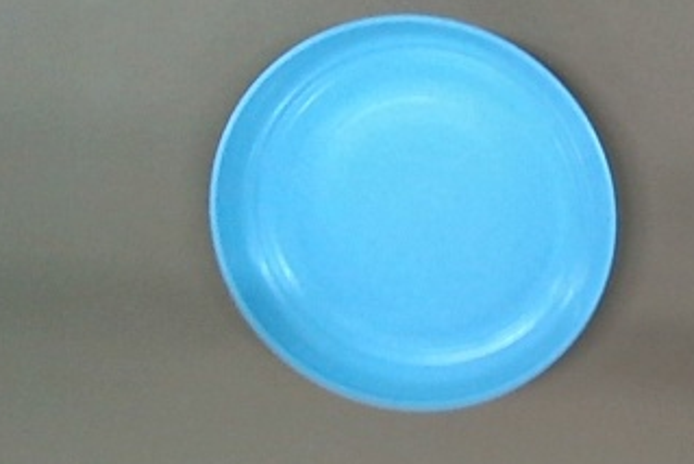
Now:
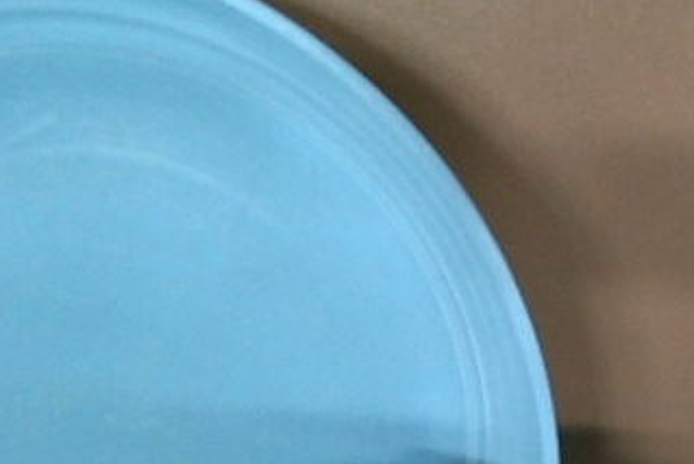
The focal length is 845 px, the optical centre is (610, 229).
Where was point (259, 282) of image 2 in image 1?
[493, 148]
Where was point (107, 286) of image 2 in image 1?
[431, 153]
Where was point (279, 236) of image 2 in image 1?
[501, 129]
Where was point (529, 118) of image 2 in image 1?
[598, 80]
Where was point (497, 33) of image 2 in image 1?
[584, 47]
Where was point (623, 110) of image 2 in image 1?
[634, 75]
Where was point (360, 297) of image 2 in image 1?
[533, 153]
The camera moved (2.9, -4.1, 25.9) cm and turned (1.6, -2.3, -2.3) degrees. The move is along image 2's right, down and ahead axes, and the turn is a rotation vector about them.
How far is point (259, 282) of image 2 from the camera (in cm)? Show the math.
Same point in image 1: (493, 148)
Lens distortion: small
Corrected for the turn = (493, 148) rotated by (-1.6, 2.3, 2.3) degrees = (530, 168)
Disparity in x = 530 - 259 = 271 px
Pixels from centre = 530 - 610 = -80 px
Depth = (focal length * move right - pixels from centre * move ahead) / disparity = (845 * 2.9 - (-80) * 25.9) / 271 = (2450.5 - (-2072)) / 271 = 4522.5 / 271 = 16.7 cm
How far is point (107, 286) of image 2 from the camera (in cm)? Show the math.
Same point in image 1: (431, 153)
Lens distortion: small
Corrected for the turn = (431, 153) rotated by (-1.6, 2.3, 2.3) degrees = (469, 171)
Disparity in x = 469 - 107 = 362 px
Pixels from centre = 469 - 610 = -141 px
Depth = (focal length * move right - pixels from centre * move ahead) / disparity = (845 * 2.9 - (-141) * 25.9) / 362 = (2450.5 - (-3651.9)) / 362 = 6102.4 / 362 = 16.9 cm
